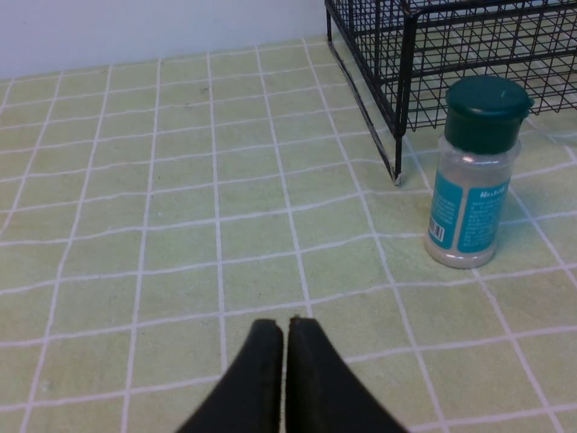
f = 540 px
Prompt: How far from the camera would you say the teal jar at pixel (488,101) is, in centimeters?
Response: 25

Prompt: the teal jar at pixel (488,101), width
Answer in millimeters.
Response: 35

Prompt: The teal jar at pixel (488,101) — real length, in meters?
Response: 0.10

